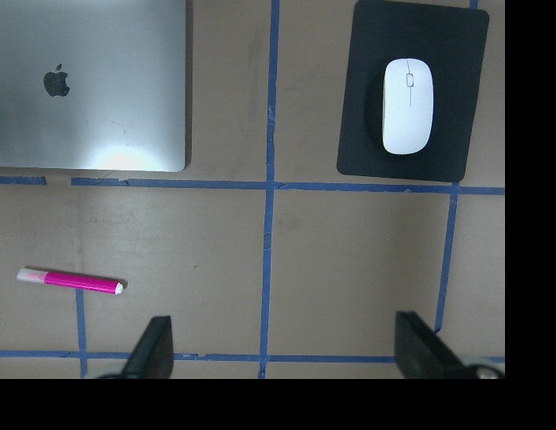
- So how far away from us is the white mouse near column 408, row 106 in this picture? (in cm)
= 42.4
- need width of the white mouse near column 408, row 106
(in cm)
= 5.9
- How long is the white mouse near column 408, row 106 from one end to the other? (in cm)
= 11.2
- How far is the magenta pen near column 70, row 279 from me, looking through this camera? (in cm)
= 47.1
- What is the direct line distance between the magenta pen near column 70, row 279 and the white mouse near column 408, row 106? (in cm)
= 47.1
